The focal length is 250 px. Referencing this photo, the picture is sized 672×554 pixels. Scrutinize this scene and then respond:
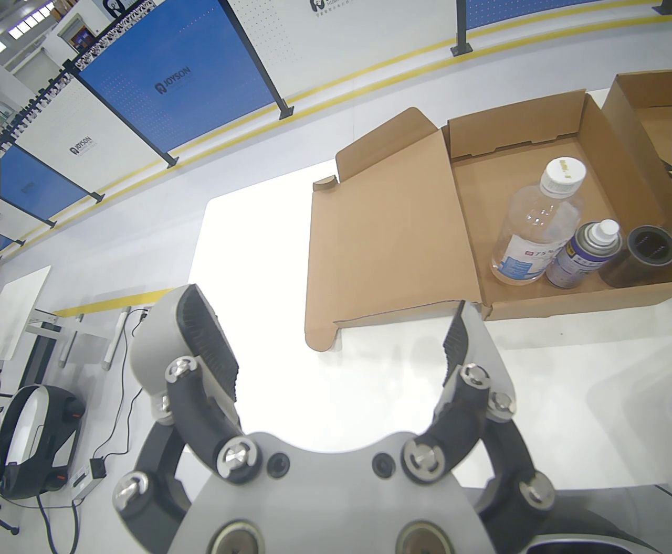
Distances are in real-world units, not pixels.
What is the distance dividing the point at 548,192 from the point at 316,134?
6.854ft

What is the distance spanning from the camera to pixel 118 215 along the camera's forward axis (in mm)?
2711

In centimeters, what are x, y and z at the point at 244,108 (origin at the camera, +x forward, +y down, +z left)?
(227.9, -167.8, 82.0)

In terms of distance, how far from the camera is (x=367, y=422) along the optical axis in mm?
347

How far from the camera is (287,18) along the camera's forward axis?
1652 mm

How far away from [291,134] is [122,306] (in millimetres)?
2015

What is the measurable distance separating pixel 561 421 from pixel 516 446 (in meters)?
0.310

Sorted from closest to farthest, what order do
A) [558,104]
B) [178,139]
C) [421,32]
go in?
[558,104], [421,32], [178,139]

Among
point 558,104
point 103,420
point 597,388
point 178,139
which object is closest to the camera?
point 597,388

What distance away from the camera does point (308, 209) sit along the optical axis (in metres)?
0.535

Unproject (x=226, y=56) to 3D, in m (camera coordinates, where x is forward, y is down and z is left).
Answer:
(1.876, -1.833, 0.836)

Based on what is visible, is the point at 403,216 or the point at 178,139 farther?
the point at 178,139

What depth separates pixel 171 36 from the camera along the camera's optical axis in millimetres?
1720

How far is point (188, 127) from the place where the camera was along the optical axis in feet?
7.967

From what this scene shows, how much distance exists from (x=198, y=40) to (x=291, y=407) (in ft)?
8.723

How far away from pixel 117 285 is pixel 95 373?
0.796 meters

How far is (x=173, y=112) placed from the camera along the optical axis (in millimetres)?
2282

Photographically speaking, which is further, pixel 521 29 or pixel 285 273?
pixel 521 29

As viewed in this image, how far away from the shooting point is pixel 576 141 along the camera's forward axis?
0.375m

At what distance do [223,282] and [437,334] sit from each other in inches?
17.35

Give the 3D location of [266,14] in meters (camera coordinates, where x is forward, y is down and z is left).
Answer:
(1.625, -1.919, 0.460)

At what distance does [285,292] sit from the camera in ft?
1.565

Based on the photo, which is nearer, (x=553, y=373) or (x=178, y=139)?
(x=553, y=373)
